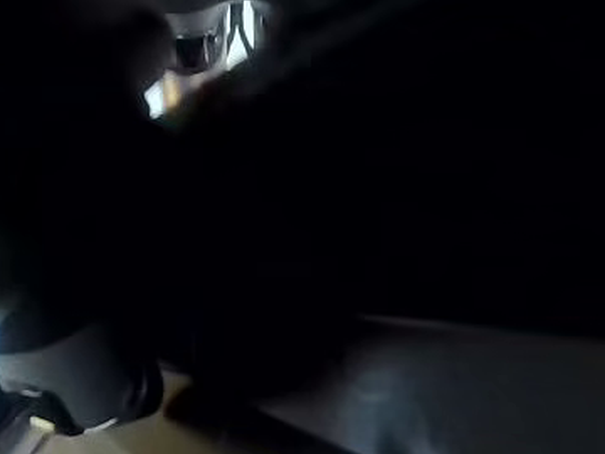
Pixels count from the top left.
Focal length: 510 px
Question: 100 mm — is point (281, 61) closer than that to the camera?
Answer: yes

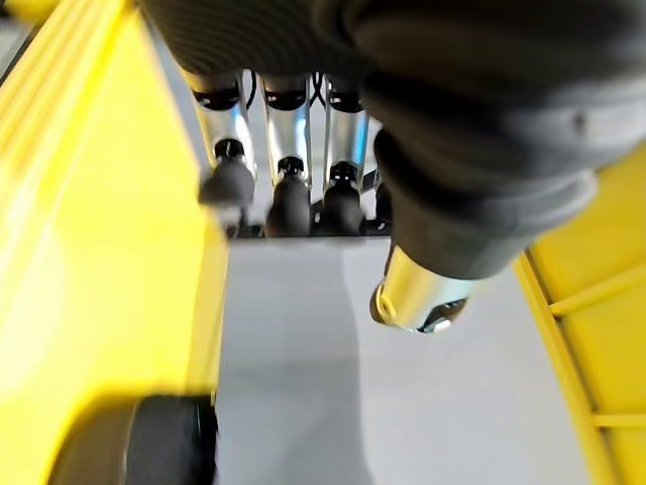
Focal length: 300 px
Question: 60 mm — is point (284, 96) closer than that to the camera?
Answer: no

